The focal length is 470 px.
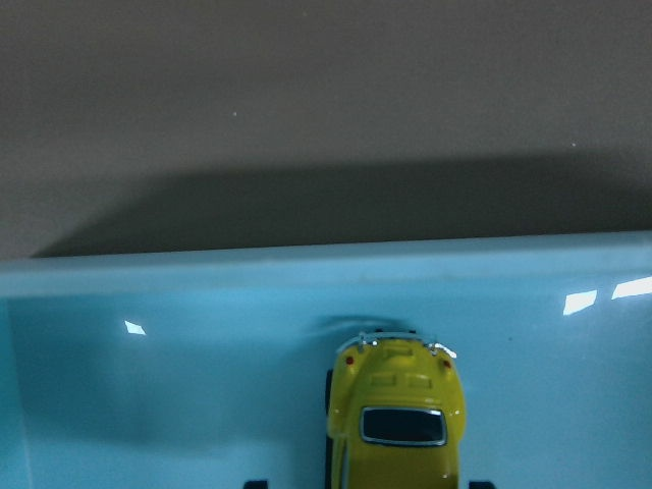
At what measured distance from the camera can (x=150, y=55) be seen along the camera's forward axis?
0.172 m

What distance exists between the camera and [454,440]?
0.142 m

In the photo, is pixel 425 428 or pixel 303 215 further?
pixel 303 215

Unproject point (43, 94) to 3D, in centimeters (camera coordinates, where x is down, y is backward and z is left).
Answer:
(-5.6, -17.6, 10.5)

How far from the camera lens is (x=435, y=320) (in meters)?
0.177

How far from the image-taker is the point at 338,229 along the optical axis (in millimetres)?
176

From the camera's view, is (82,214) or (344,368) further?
(82,214)

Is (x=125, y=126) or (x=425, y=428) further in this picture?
(x=125, y=126)

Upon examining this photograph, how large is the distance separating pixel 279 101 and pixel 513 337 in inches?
4.85

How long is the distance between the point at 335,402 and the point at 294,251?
2.20 inches

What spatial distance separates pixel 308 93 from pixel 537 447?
0.160 m

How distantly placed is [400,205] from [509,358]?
0.232ft

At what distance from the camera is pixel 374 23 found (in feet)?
0.549

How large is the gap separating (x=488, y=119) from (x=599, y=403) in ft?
0.377

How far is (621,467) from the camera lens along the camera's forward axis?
18.1cm

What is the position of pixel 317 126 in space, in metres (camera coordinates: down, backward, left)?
(-0.043, -0.172, 0.003)

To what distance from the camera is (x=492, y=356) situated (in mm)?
178

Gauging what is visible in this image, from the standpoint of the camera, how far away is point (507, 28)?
0.542 feet

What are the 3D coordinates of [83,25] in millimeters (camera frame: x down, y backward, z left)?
(-80, -172, 88)

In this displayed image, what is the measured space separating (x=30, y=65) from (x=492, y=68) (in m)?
0.169

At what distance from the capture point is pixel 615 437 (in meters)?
0.180
